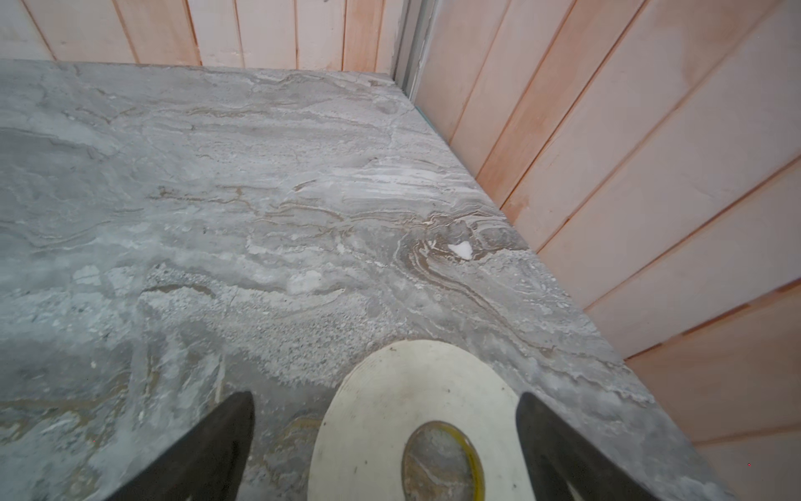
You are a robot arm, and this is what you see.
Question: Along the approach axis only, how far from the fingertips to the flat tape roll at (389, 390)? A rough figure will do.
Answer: 4 cm.

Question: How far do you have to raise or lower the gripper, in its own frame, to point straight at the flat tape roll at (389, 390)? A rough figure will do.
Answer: Down: 5 cm.

